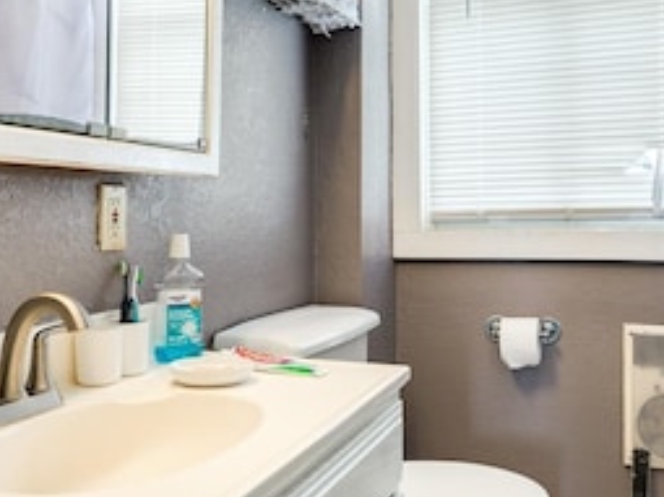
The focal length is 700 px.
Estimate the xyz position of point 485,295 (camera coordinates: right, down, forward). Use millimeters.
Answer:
(477, 139, 2162)

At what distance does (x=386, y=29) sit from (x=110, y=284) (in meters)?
1.32

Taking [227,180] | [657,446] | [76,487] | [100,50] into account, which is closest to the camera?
[76,487]

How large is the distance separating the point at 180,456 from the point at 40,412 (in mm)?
206

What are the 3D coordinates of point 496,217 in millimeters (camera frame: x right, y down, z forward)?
(511, -102, 2157)

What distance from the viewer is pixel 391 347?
2234 millimetres

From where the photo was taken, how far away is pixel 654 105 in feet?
6.47

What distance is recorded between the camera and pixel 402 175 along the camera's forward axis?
222 cm

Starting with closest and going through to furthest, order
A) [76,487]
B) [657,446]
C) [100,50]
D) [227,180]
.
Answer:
[76,487], [100,50], [227,180], [657,446]

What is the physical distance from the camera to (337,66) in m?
2.00

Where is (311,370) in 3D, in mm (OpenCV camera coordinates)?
(-35, 212, 1250)

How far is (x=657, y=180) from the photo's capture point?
6.46 feet

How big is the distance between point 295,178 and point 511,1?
2.90 ft

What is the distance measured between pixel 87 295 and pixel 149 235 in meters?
0.20

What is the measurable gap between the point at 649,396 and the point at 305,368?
1219 mm

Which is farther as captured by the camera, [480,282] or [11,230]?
[480,282]

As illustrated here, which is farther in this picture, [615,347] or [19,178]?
[615,347]

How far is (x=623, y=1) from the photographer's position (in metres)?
1.99

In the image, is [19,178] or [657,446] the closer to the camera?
[19,178]

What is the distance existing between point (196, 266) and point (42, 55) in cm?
56

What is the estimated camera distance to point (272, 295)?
5.91ft

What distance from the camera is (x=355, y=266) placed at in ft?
6.50

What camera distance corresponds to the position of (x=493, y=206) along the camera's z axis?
2.16 meters
